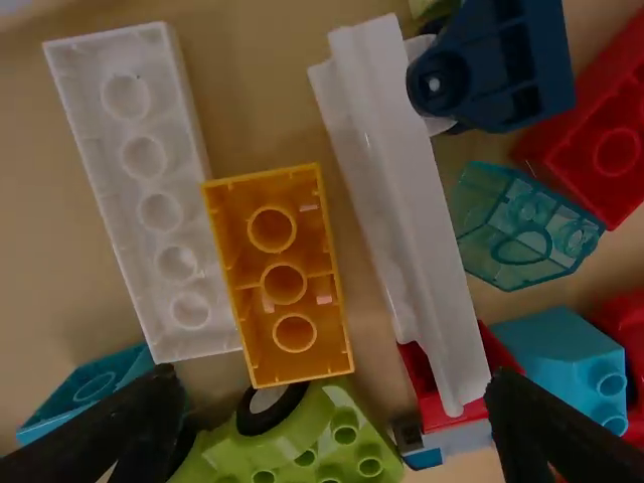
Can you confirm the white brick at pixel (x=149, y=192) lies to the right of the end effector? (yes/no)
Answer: no
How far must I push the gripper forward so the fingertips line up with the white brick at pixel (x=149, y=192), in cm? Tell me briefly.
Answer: 3.8 centimetres along the approach axis.
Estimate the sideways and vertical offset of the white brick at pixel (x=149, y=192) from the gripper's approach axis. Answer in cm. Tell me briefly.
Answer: Shift 5.3 centimetres left and 3.7 centimetres up.
